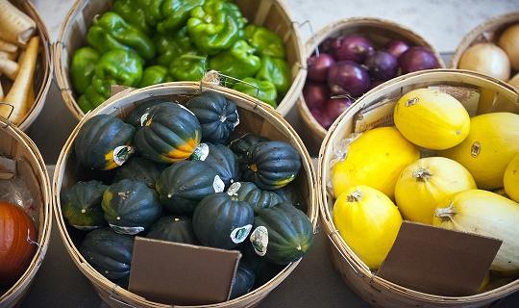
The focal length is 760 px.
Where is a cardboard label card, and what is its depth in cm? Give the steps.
Location: (438, 260)
Edge pixels: (385, 259), (491, 261)
Span in pixels = √((491 - 385)² + (261 - 259)²) = 106 px
True span ≈ 16.9 cm
Depth = focal length · true span / span in pixels = 760 · 16.9 / 106 = 121.2 cm
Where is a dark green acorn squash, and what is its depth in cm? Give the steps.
Location: (187, 185)
Edge pixels: (159, 196), (217, 173)
Span in pixels = √((217 - 159)² + (196 - 173)²) = 62 px
True span ≈ 10.3 cm
Depth = focal length · true span / span in pixels = 760 · 10.3 / 62 = 126.3 cm
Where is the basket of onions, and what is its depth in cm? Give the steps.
Location: (356, 67)
Edge pixels: (298, 108), (411, 31)
Span in pixels = √((411 - 298)² + (108 - 31)²) = 137 px
True span ≈ 31.8 cm
Depth = focal length · true span / span in pixels = 760 · 31.8 / 137 = 176.4 cm
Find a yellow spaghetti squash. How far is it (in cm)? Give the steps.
Location: (367, 223)
Edge pixels: (353, 187), (382, 262)
Span in pixels = √((382 - 353)² + (262 - 187)²) = 80 px
True span ≈ 14.0 cm
Depth = focal length · true span / span in pixels = 760 · 14.0 / 80 = 133.0 cm
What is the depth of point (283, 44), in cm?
180.8
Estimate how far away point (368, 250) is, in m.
1.326
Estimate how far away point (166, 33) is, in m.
1.743
